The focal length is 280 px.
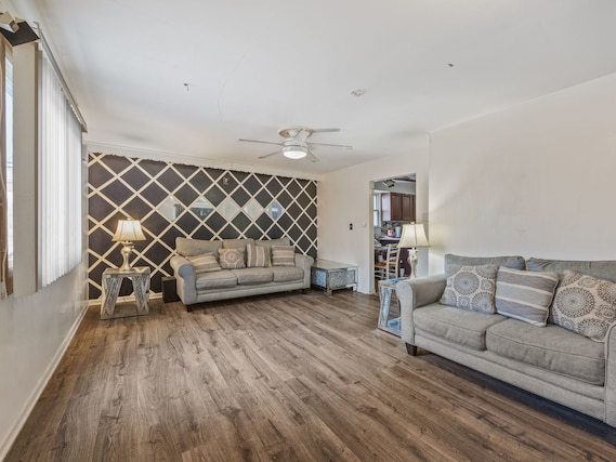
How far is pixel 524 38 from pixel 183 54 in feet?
7.21

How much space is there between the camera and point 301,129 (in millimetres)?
3186

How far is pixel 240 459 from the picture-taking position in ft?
4.55

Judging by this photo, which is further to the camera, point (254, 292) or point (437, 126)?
point (254, 292)

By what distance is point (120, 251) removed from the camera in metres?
4.21

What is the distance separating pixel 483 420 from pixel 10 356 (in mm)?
2675

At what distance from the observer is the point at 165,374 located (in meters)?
2.18

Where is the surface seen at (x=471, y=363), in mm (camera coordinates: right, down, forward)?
(1224, 988, 2076)

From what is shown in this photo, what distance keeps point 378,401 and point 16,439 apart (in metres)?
2.03

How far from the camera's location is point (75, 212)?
2.70m

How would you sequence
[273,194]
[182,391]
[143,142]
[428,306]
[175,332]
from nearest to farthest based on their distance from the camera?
[182,391] < [428,306] < [175,332] < [143,142] < [273,194]

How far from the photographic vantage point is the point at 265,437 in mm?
1532

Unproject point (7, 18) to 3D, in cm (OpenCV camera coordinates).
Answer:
(-140, -99, 133)

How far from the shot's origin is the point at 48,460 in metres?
1.39

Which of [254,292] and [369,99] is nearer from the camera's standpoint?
[369,99]

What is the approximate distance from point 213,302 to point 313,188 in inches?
121

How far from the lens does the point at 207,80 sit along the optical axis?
7.39 ft

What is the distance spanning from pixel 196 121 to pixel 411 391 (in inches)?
128

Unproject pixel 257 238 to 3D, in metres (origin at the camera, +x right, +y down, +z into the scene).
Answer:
(-0.97, 0.15, 5.40)

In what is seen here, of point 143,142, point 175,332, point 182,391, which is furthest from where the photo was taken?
point 143,142

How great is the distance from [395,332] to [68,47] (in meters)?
3.54

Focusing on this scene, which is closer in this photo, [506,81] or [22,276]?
[22,276]

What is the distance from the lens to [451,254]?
2922 mm
